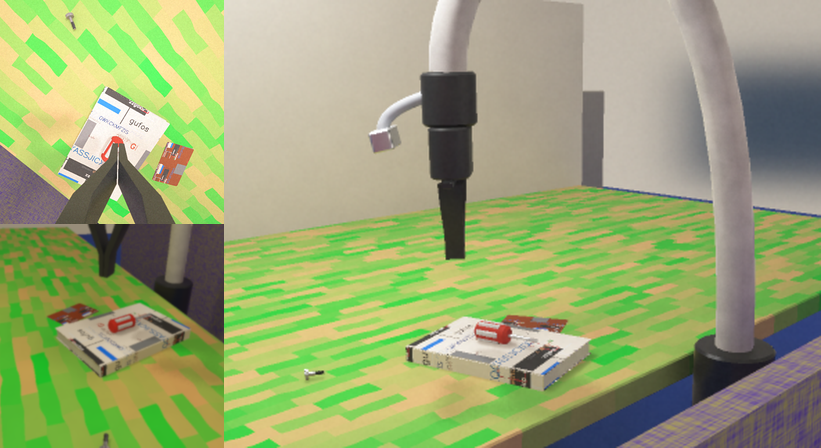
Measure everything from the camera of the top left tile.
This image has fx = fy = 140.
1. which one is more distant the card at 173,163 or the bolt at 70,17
The card sits farther back.
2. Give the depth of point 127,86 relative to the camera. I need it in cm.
Estimated at 23.8 cm.
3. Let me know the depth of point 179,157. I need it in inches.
Close to 10.4 in.
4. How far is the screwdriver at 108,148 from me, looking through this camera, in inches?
8.8 in from the camera.
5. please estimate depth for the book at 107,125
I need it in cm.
It's roughly 23.6 cm from the lens.
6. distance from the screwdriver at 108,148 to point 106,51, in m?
About 0.153 m, straight-line.
